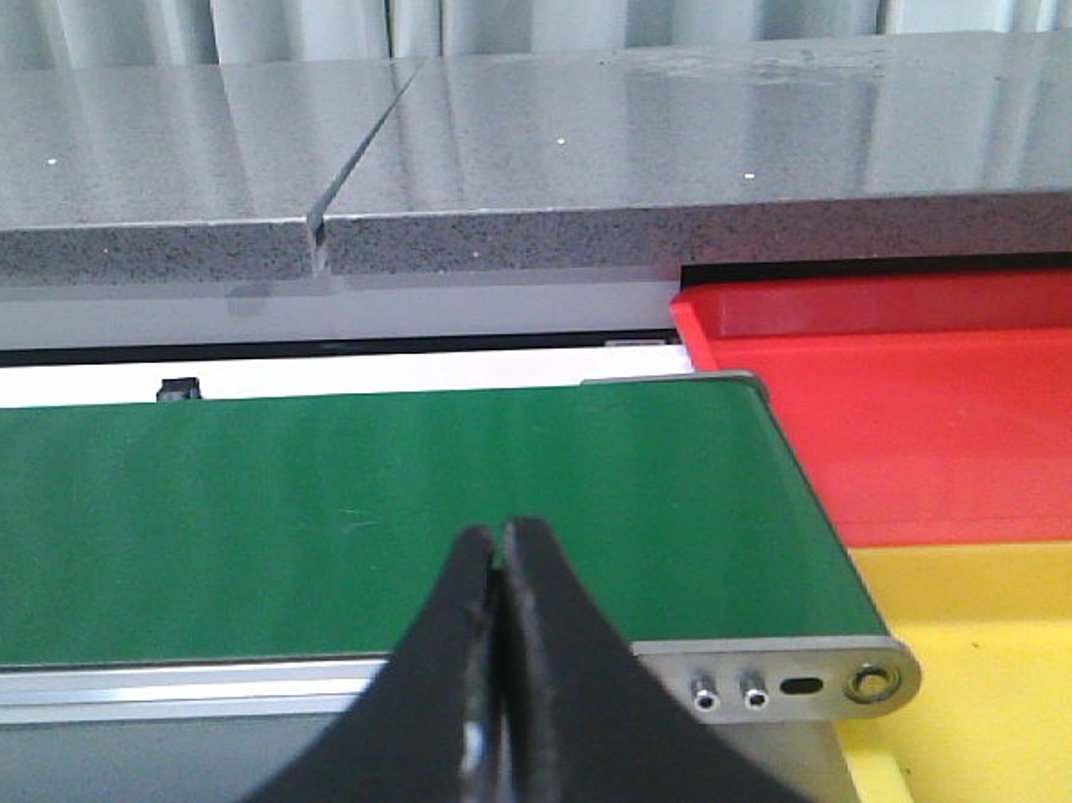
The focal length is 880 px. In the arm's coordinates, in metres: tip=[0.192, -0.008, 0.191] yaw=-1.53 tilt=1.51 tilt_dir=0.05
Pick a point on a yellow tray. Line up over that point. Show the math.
Yellow tray: pixel (983, 613)
Spot straight below the gripper: below the picture
Gap right in the picture ≈ 0.175 m
Gap up in the picture ≈ 0.177 m
Picture right, in the arm's axes = (cos(yaw), sin(yaw)) = (cos(-1.53), sin(-1.53)) = (0.041, -0.999)
Picture up, in the arm's axes = (-sin(yaw), cos(yaw)) = (0.999, 0.041)
Move = gap right × picture right + gap up × picture up = 0.175 × (0.041, -0.999) + 0.177 × (0.999, 0.041) = (0.184, -0.168) m
Target = tip + move = (0.192, -0.008) + (0.184, -0.168) = (0.376, -0.176) m
Distance to move = √(0.184² + (-0.168)²) = 0.249 m
Already lined up (within 0.02 m)? 0.249 ≥ 0.02, so no
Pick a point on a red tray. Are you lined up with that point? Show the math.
Red tray: pixel (922, 388)
Spot straight below the gripper: below the picture
Gap right in the picture ≈ 0.229 m
Gap up in the picture ≈ 0.355 m
Picture right, in the arm's axes = (cos(yaw), sin(yaw)) = (cos(-1.53), sin(-1.53)) = (0.041, -0.999)
Picture up, in the arm's axes = (-sin(yaw), cos(yaw)) = (0.999, 0.041)
Move = gap right × picture right + gap up × picture up = 0.229 × (0.041, -0.999) + 0.355 × (0.999, 0.041) = (0.364, -0.214) m
Target = tip + move = (0.192, -0.008) + (0.364, -0.214) = (0.556, -0.222) m
Distance to move = √(0.364² + (-0.214)²) = 0.422 m
Lined up (within 0.02 m)? 0.422 ≥ 0.02, so no
